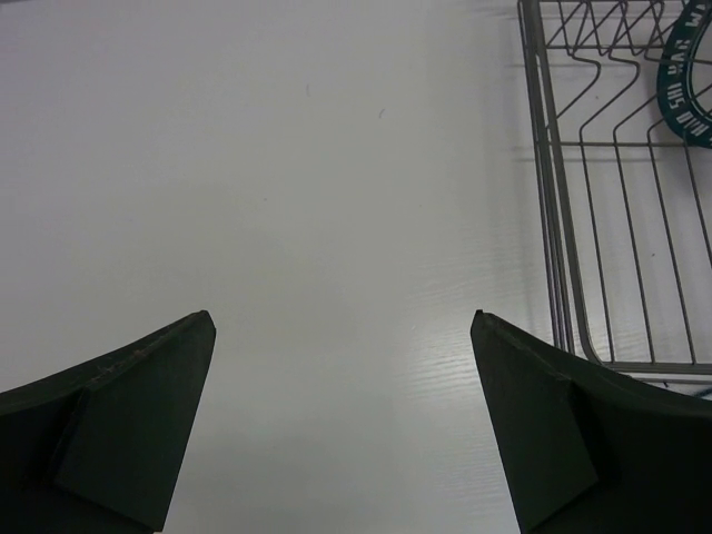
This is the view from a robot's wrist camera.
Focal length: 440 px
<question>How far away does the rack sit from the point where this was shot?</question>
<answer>38.6 centimetres</answer>
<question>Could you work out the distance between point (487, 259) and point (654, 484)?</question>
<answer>32.8 centimetres</answer>
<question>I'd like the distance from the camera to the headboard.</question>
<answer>Can't see any headboard</answer>
